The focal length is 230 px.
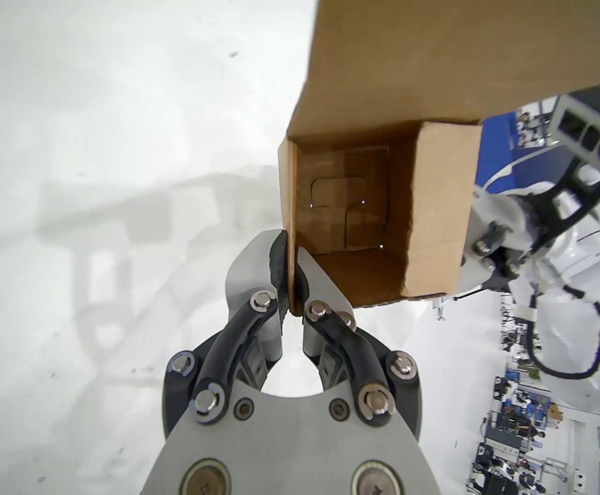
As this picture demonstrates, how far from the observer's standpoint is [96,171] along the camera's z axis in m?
0.130

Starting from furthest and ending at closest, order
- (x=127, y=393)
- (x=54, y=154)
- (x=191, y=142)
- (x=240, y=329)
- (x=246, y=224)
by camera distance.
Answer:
1. (x=246, y=224)
2. (x=191, y=142)
3. (x=127, y=393)
4. (x=54, y=154)
5. (x=240, y=329)

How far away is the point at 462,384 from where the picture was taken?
3.273m

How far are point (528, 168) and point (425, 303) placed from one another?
2.371 feet

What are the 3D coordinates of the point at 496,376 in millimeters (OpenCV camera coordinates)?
(4941, 2971, 5036)

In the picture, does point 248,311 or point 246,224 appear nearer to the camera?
point 248,311

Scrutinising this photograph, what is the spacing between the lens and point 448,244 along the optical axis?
0.114 m

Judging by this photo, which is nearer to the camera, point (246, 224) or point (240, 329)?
point (240, 329)

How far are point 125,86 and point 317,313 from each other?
0.187 meters

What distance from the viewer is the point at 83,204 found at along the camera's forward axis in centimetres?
12.6

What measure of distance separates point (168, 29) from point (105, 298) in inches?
7.81

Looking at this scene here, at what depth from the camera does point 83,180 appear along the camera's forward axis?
126 mm

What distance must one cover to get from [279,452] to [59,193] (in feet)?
0.548

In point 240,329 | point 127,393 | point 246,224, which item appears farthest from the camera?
point 246,224

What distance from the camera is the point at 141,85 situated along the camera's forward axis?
0.476ft

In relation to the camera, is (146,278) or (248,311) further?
(146,278)

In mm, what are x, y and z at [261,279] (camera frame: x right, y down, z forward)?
(-13, 11, 97)

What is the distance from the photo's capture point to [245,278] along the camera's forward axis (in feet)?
0.320

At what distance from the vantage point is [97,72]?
12.8 cm

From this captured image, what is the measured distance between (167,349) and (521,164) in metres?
1.126

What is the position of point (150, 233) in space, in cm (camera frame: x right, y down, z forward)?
(-9.6, -1.4, 15.0)

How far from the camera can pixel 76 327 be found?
123 millimetres

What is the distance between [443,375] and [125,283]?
11.648ft
